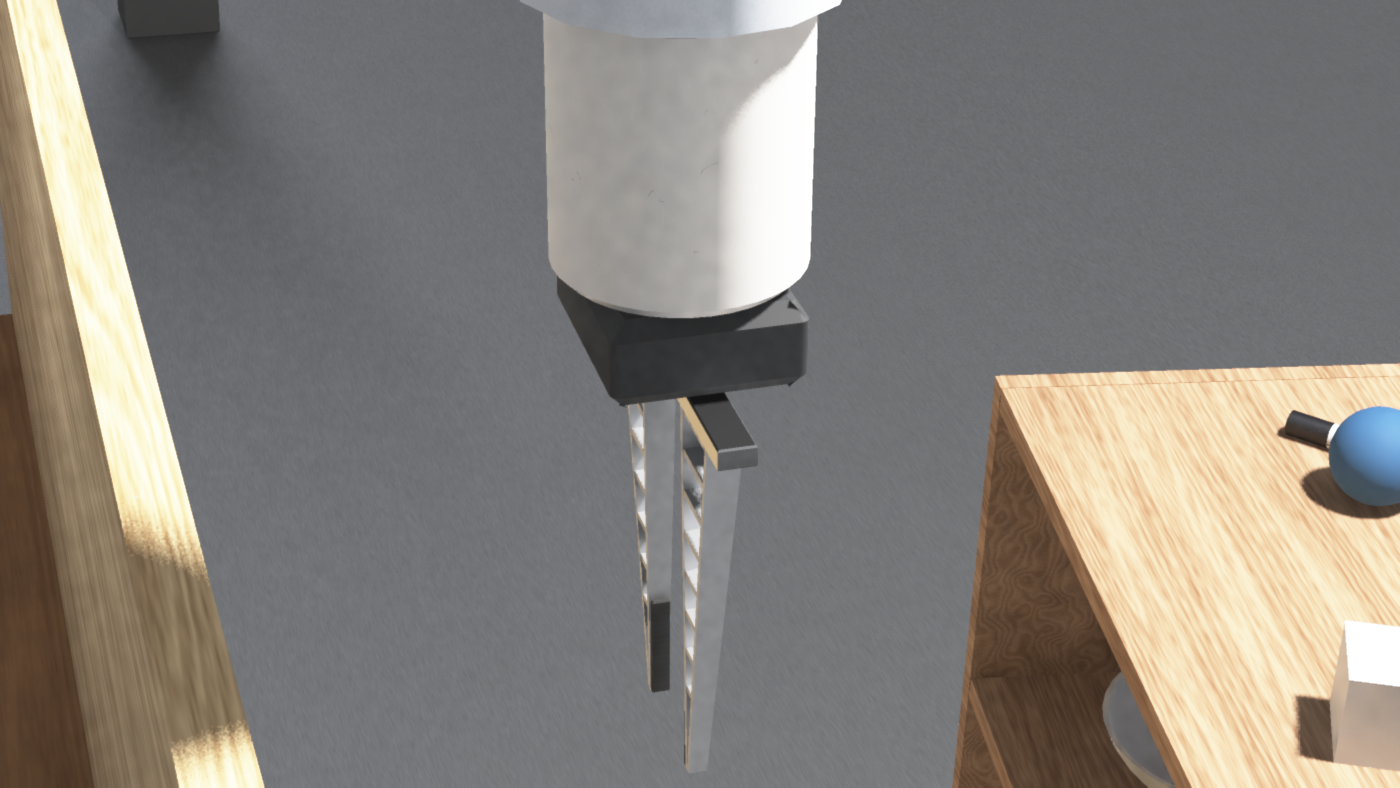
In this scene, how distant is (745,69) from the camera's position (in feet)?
1.983

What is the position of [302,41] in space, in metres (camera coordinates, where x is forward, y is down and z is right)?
(4.097, -0.558, -0.629)

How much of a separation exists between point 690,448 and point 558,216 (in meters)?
0.071

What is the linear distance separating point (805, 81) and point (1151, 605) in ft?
2.317

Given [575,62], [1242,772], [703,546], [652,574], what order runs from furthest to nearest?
[1242,772] → [652,574] → [703,546] → [575,62]

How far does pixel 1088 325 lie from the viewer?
3332mm

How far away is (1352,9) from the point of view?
4.404 m

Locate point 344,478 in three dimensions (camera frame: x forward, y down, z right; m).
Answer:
(2.930, 0.096, -0.403)

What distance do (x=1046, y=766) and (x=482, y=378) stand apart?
1.738 meters

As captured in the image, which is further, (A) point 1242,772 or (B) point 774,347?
(A) point 1242,772

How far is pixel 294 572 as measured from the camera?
108.54 inches

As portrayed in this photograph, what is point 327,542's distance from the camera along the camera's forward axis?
9.223 feet

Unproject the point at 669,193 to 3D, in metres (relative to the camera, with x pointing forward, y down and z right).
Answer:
(0.616, -0.048, -0.007)

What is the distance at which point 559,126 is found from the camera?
62.6cm

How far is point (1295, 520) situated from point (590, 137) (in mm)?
819

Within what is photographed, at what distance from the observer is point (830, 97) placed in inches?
156.46

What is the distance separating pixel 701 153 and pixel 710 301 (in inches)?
1.56

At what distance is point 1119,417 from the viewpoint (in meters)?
1.443

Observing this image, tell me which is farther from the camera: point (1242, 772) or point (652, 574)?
point (1242, 772)

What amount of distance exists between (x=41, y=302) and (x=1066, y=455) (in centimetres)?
56.6

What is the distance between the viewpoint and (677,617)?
2.709m

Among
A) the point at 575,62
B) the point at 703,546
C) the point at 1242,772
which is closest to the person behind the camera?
the point at 575,62

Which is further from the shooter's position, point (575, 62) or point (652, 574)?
point (652, 574)
